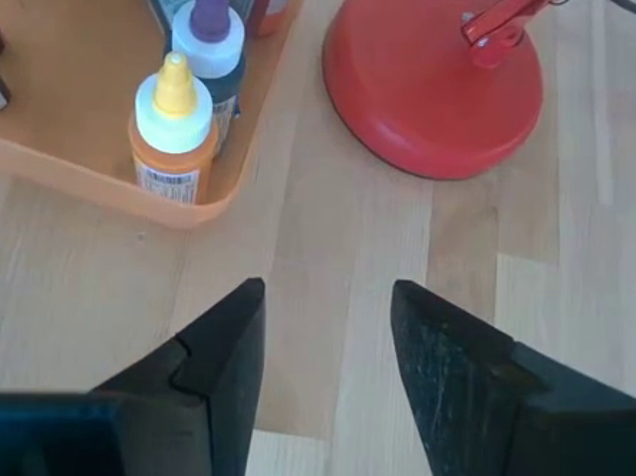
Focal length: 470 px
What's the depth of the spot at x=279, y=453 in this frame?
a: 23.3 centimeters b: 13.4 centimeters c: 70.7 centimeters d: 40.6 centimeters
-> a
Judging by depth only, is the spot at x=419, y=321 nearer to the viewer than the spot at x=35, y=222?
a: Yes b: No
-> a
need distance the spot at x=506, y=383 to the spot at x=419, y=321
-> 2.6 centimeters
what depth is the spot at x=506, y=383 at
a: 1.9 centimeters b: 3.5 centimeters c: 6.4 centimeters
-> c
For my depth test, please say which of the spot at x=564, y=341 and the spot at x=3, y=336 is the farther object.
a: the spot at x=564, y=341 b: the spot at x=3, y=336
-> a
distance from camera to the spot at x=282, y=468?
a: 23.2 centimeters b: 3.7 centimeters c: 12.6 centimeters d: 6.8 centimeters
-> a
